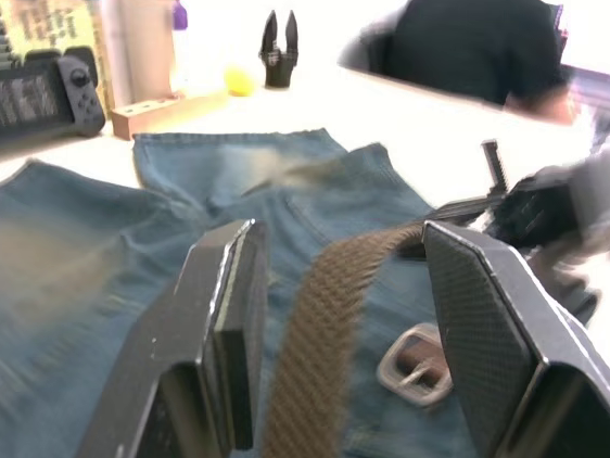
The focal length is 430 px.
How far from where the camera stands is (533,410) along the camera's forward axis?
0.196ft

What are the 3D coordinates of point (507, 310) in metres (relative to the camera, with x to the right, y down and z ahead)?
(0.031, 0.012, 0.064)

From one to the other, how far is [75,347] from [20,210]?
0.20 meters

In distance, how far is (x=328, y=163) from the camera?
52.4cm

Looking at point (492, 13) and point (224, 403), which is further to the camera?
point (492, 13)

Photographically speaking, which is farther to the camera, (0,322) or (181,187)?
(181,187)

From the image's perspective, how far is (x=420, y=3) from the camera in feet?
3.32

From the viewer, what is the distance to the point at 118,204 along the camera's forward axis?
15.53 inches

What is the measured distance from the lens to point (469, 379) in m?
0.07

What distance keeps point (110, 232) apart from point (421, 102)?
2.172ft

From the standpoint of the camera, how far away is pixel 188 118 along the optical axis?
24.26 inches

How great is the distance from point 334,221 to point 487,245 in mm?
346

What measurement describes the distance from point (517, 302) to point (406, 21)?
1.11 meters

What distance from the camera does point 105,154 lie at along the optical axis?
512 millimetres

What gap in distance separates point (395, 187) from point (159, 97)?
0.36 metres

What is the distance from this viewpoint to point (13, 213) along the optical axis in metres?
0.38

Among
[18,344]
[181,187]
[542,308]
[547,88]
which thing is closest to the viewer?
[542,308]

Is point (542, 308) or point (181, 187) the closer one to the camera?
point (542, 308)

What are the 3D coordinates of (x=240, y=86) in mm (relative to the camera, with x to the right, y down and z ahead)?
(-111, -245, 732)

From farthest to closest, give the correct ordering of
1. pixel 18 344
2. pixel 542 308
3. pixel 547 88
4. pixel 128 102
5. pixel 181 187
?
1. pixel 547 88
2. pixel 128 102
3. pixel 181 187
4. pixel 18 344
5. pixel 542 308

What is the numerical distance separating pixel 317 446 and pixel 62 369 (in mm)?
241

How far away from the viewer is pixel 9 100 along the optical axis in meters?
0.46

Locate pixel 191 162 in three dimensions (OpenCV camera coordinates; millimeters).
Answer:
(-133, -78, 501)
